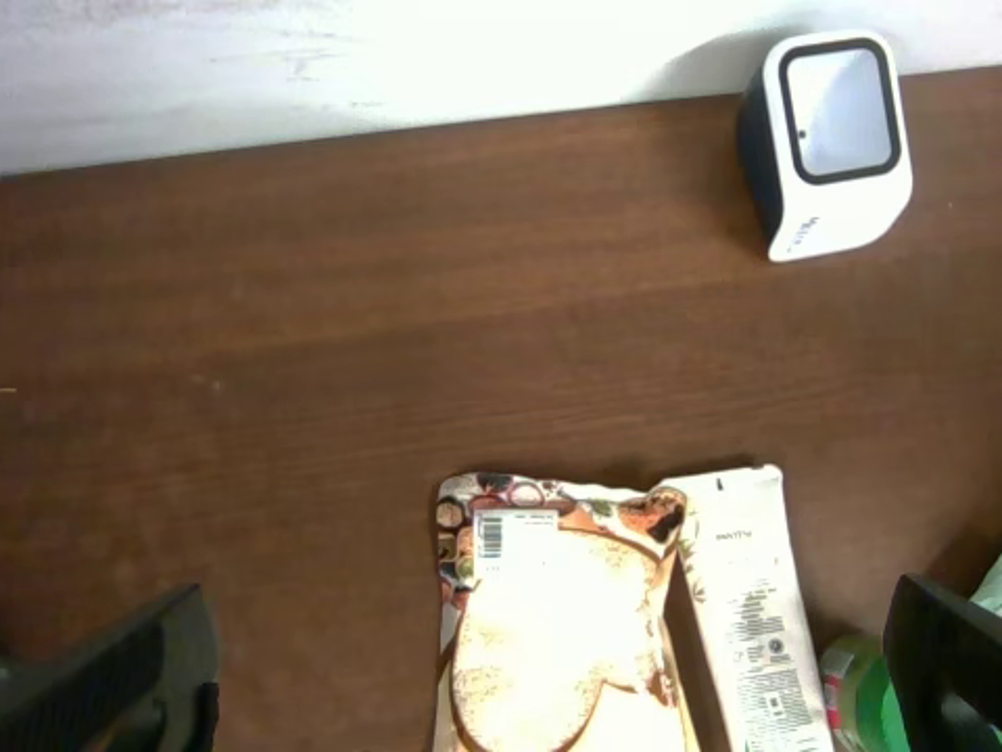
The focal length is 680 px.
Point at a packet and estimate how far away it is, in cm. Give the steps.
Pixel: (556, 550)
Edge pixels: (443, 613), (660, 613)
Size in pixels = 660 − 443 = 217 px
True size ≈ 12.6 cm
Depth = focal length × true size ÷ size in pixels = 680 × 12.6 ÷ 217 = 39.5 cm
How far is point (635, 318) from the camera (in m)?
0.461
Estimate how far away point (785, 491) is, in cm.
43.5
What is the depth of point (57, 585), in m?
0.392
